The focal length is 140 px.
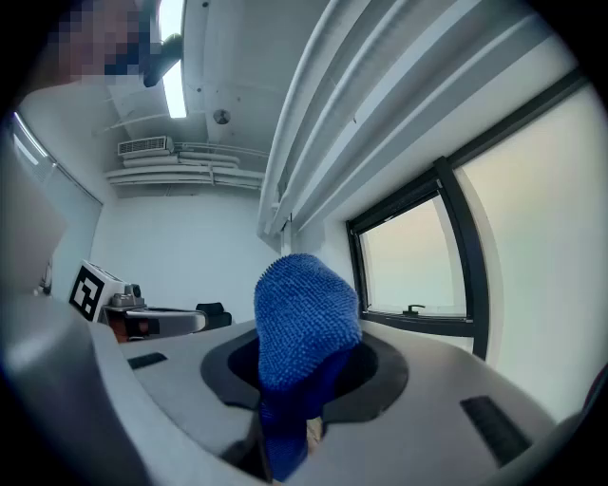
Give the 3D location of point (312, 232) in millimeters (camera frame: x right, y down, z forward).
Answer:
(75, -121, 1559)

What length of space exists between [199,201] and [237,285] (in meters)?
1.459

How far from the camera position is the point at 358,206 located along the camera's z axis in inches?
43.52

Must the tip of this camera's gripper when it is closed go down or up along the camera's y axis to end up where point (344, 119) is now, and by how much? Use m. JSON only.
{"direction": "up", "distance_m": 0.674}

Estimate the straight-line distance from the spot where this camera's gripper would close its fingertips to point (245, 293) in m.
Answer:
2.043

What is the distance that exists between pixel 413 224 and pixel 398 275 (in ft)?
1.278

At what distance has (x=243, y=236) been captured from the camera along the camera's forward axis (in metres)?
2.068

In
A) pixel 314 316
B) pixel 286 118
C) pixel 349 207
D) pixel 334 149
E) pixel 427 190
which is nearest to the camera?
pixel 314 316

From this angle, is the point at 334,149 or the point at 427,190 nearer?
the point at 427,190

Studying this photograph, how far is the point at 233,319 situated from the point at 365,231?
1.946m

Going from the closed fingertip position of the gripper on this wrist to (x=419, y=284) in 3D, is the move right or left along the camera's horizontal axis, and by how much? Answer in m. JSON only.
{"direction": "right", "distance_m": 0.764}

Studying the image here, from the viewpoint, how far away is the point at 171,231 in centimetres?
166.5

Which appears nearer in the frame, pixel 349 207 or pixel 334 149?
pixel 334 149

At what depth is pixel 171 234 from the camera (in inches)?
65.05

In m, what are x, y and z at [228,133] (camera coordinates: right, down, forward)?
(-1.105, -1.585, 1.620)

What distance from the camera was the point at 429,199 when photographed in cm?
72.6

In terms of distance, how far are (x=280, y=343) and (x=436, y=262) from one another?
1033 millimetres

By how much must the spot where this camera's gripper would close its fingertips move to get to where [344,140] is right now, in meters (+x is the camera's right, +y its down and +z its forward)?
(0.246, -0.677, 0.642)

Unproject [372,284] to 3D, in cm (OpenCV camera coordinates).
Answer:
(60.0, 36.6, 117.6)

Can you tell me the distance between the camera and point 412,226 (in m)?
0.852

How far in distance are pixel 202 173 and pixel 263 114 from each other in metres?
1.193

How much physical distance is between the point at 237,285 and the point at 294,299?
209.0 centimetres

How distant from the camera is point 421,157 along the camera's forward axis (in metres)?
0.568

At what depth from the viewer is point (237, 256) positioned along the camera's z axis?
1956 mm

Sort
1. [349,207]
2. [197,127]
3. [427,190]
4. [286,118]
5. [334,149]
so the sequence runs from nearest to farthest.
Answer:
[286,118] < [427,190] < [334,149] < [349,207] < [197,127]

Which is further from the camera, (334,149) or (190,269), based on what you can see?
(190,269)

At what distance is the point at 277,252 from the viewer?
7.219ft
